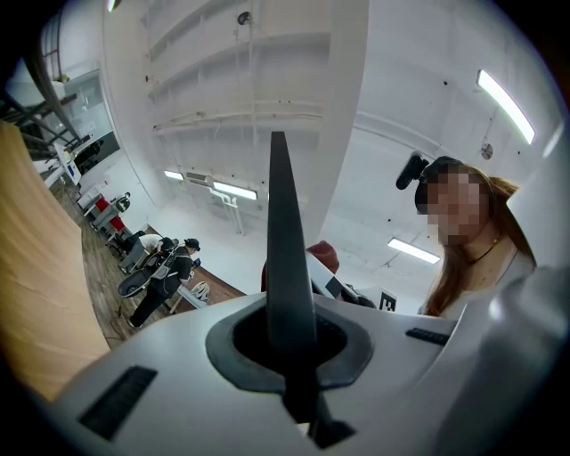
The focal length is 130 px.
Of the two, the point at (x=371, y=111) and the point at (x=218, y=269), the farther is the point at (x=218, y=269).
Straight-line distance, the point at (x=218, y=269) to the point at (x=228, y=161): 9.3 feet.
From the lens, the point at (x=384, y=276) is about 10.6 feet away.
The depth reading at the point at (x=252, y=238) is 13.2 feet.
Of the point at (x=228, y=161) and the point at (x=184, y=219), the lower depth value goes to the point at (x=228, y=161).
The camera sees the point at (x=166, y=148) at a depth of 12.1 feet.
